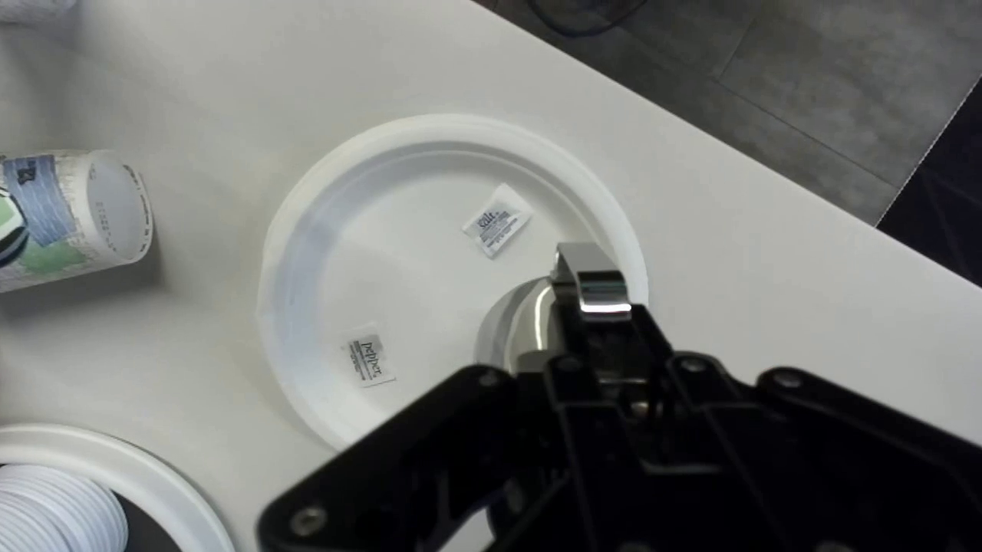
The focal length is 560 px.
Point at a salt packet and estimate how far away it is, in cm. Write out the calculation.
Location: (497, 222)
Edges: (475, 242), (520, 196)
Size in the image = √((520 - 475)² + (242 - 196)²) = 64 px
True size ≈ 3.8 cm
Distance = focal length × true size / size in the image = 560 × 3.8 / 64 = 33.2 cm
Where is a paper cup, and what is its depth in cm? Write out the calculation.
Location: (77, 208)
Edges: (66, 151), (78, 275)
Size in the image = √((78 - 66)² + (275 - 151)²) = 125 px
True size ≈ 6.2 cm
Distance = focal length × true size / size in the image = 560 × 6.2 / 125 = 27.8 cm
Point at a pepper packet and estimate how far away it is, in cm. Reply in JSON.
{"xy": [368, 356], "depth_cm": 35.0}
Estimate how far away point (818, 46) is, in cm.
108.6
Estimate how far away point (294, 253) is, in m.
0.318
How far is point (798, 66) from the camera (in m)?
1.095
